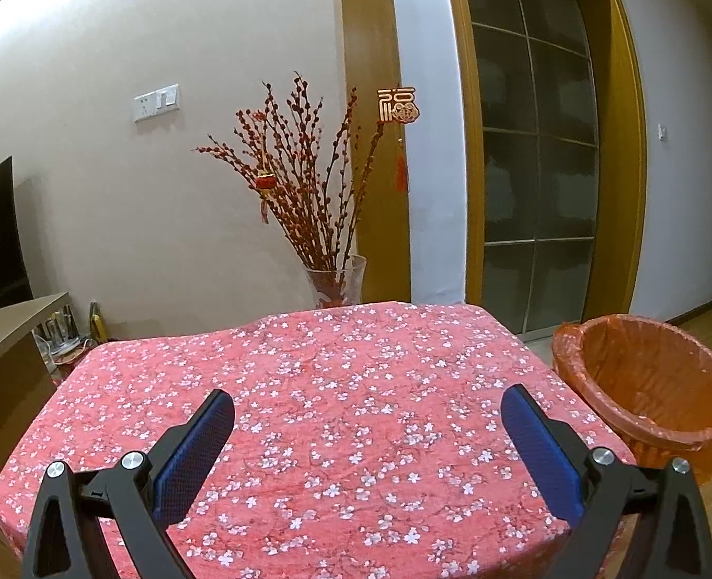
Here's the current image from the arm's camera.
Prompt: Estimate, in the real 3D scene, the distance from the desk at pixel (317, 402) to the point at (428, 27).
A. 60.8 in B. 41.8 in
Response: B. 41.8 in

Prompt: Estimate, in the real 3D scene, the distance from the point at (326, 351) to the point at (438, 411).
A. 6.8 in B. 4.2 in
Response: A. 6.8 in

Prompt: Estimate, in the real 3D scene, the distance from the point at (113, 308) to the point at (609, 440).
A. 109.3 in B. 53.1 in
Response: B. 53.1 in

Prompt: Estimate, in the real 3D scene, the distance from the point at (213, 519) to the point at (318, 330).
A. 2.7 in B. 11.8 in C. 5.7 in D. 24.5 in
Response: B. 11.8 in

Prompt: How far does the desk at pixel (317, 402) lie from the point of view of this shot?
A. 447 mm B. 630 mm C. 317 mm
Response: C. 317 mm

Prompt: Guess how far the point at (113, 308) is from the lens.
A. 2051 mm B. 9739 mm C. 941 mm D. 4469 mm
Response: C. 941 mm

